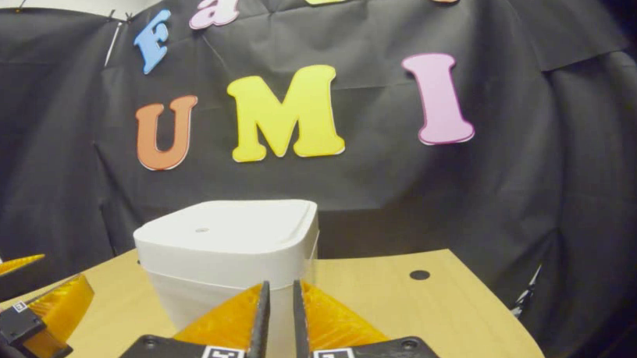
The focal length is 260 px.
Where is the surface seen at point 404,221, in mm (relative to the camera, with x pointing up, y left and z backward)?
(-143, -258, -698)

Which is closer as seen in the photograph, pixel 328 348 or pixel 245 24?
pixel 328 348

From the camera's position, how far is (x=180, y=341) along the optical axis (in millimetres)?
61

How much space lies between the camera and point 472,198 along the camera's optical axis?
0.643 meters

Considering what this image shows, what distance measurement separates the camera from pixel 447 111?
0.615 meters

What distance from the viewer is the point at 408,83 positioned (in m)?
0.641

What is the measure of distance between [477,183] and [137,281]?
105.7 centimetres

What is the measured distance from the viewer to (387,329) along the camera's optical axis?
0.391 m

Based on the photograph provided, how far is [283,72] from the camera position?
2.357ft

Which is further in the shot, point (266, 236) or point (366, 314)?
point (366, 314)

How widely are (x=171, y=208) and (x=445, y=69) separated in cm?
108.8

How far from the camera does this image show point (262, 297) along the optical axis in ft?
0.378

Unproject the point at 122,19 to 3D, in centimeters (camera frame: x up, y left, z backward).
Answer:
(109.7, 112.4, -81.9)

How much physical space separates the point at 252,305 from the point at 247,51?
34.49 inches

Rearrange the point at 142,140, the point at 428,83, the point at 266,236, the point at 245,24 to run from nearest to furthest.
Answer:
the point at 266,236, the point at 428,83, the point at 245,24, the point at 142,140

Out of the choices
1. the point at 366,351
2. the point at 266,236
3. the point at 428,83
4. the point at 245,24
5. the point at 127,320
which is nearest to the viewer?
the point at 366,351

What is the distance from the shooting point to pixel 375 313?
0.452 metres

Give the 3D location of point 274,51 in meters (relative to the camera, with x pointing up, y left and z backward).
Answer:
(0.481, 0.134, -0.718)

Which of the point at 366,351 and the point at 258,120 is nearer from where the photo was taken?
the point at 366,351

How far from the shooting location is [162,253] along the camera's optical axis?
202mm

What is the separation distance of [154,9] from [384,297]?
169.1 cm

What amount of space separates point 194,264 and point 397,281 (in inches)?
21.10

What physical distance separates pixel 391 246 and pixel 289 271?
583 millimetres
